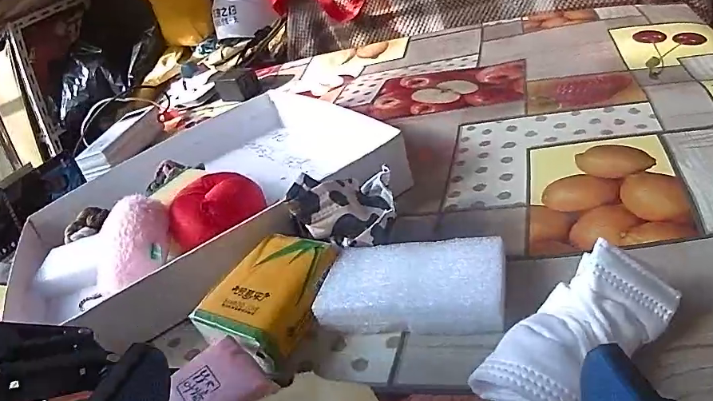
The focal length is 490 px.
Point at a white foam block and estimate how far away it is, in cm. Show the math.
Position in the image: (445, 287)
Edge pixels: (322, 285), (504, 285)
Size in the image = 504 − 322 = 182 px
Real size ≈ 8.8 cm
Distance = focal length × real size / size in the image = 490 × 8.8 / 182 = 23.7 cm
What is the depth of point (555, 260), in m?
0.24
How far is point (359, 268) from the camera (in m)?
0.25
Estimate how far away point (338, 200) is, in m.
0.26
